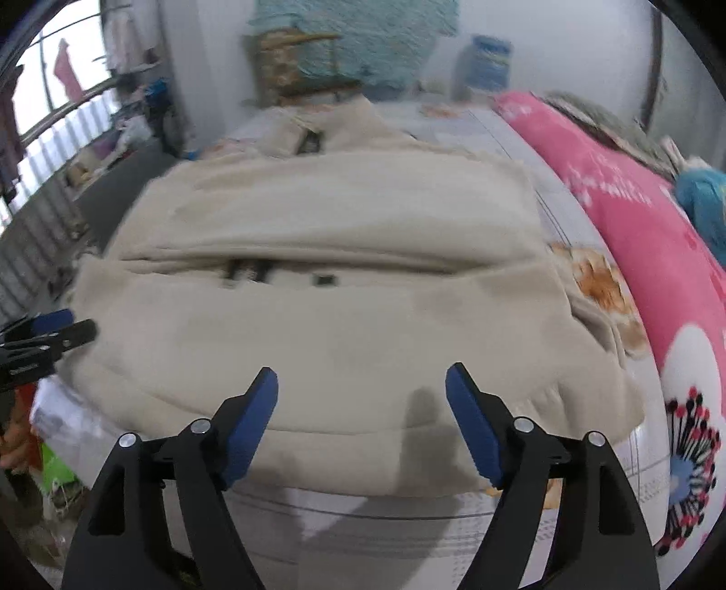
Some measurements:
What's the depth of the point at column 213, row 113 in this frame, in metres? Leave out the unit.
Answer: 1.237
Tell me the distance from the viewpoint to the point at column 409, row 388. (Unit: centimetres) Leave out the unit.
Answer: 13.9
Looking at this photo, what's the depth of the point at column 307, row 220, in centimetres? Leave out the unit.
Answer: 20.7
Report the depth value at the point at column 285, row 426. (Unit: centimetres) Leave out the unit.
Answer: 12.4
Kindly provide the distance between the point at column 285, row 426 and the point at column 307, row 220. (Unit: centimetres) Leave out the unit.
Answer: 14.9
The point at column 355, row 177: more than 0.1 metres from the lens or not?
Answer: Yes
